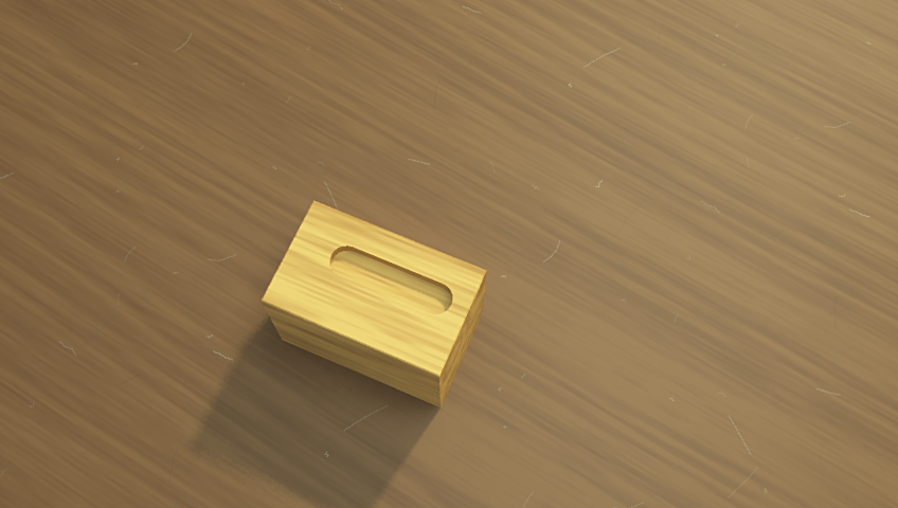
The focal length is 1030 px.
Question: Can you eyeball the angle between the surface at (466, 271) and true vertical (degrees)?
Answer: 90°.

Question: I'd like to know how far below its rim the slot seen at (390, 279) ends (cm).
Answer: 0.5 cm.

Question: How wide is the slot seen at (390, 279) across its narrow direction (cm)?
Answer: 1.2 cm.

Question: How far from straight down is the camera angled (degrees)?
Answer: 21°.

